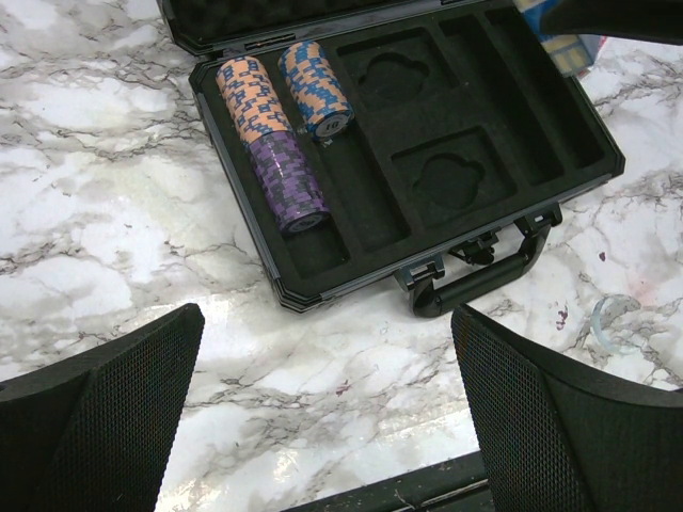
(1) The case at pixel <467, 143>: still ahead of the fingertips after they advance 13cm in the direction they face? Answer yes or no.
Solution: Yes
(2) need to line the fingers up with the case at pixel <467, 143>, which way, left or right?
Solution: right
